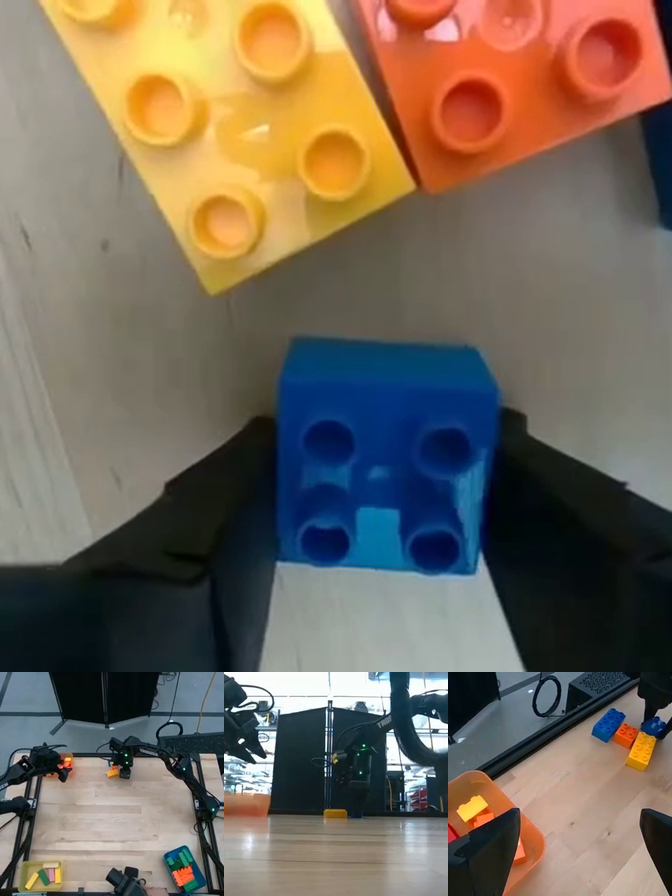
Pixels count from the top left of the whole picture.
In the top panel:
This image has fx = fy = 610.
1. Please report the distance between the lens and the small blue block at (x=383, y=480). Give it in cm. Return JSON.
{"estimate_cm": 8.7}
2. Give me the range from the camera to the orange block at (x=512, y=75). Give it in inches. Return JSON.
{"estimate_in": 2.6}
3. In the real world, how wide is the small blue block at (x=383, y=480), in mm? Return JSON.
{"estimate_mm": 30}
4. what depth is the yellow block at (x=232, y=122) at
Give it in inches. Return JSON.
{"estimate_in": 2.7}
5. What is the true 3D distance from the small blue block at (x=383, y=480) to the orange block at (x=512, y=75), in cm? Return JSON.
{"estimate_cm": 5.5}
